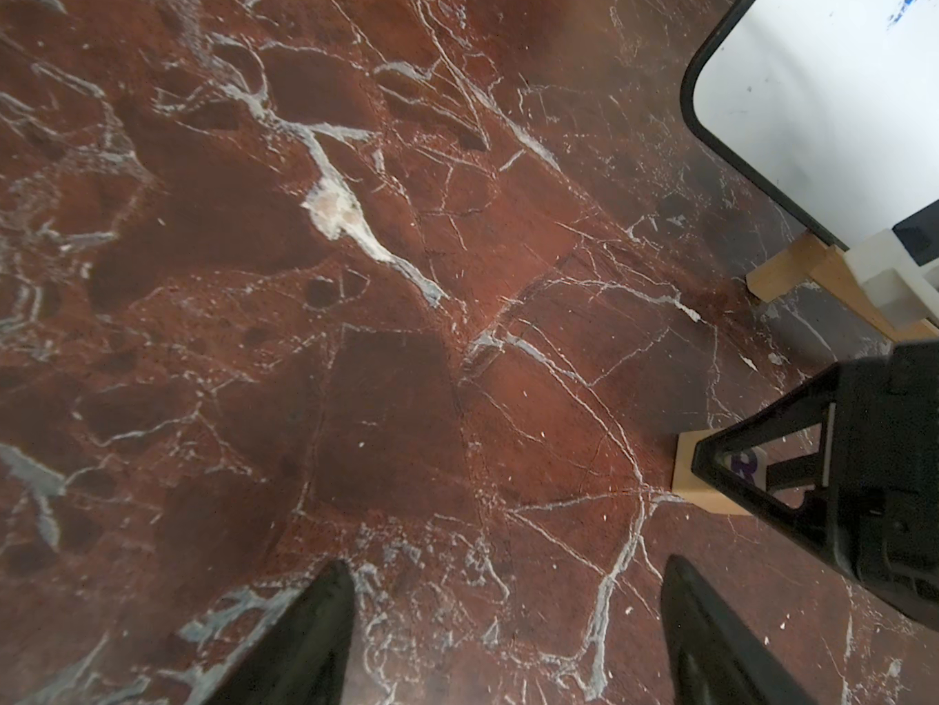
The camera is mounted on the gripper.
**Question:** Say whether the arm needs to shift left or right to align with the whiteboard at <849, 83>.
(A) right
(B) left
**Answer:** A

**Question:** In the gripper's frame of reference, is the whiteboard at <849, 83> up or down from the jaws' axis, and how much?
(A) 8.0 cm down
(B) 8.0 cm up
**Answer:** B

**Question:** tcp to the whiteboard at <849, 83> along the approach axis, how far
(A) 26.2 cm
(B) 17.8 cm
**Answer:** B

